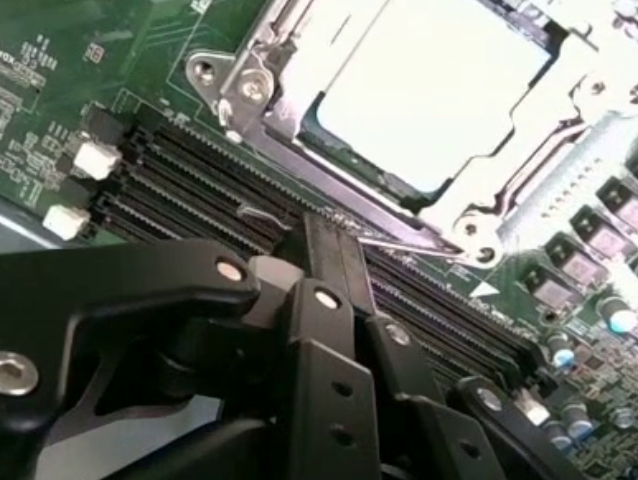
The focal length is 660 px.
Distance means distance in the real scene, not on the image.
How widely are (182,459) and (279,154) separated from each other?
11.0 centimetres

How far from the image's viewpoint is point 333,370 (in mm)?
97

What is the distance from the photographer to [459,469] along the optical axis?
0.289ft

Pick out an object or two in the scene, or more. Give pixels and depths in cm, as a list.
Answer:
- green motherboard (160, 22): 16.3 cm
- cpu (439, 71): 16.2 cm

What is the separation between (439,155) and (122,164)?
0.269ft

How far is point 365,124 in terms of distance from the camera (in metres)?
0.168

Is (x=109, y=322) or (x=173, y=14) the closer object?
(x=109, y=322)

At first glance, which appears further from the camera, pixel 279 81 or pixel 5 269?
pixel 279 81

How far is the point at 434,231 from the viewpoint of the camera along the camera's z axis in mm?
186

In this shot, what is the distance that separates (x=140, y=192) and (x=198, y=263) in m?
0.074

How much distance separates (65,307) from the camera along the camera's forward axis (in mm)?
85

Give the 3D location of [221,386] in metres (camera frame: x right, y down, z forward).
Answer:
(-0.017, 0.025, 0.110)

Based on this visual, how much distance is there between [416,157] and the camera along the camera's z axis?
0.566 feet

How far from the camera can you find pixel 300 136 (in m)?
0.172

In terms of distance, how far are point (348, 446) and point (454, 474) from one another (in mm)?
16

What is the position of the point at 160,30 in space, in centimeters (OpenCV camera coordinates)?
(-3.9, -5.2, 16.3)

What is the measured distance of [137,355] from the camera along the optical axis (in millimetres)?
104

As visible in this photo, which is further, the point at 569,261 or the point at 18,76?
the point at 569,261
